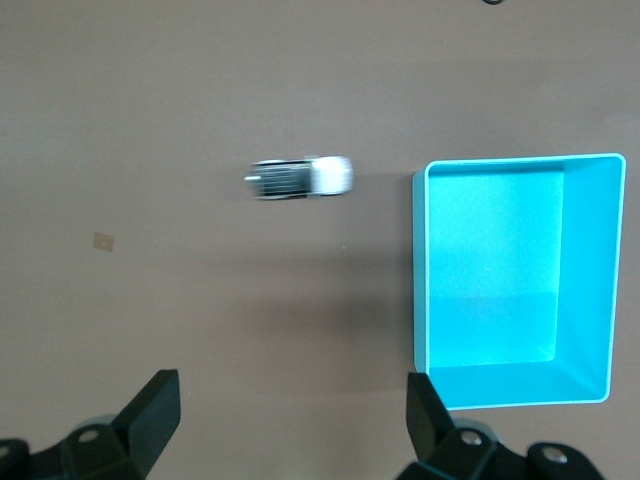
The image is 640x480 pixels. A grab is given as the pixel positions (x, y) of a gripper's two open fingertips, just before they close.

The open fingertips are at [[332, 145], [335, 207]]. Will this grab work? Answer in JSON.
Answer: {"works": true}

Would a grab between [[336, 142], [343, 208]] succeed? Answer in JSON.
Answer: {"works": true}

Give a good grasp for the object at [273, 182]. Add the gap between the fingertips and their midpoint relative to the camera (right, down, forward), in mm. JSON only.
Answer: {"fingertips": [[318, 153], [325, 201]], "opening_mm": 65, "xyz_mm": [-1, -88, 531]}

